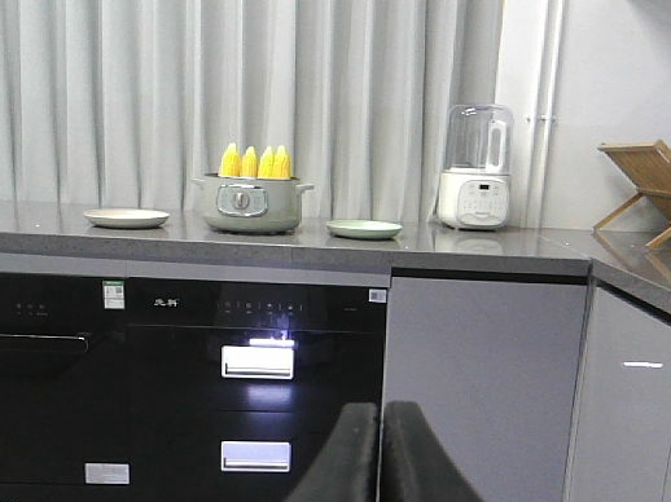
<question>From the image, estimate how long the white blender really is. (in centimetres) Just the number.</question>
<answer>36</answer>
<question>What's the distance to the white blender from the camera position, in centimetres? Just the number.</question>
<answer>184</answer>
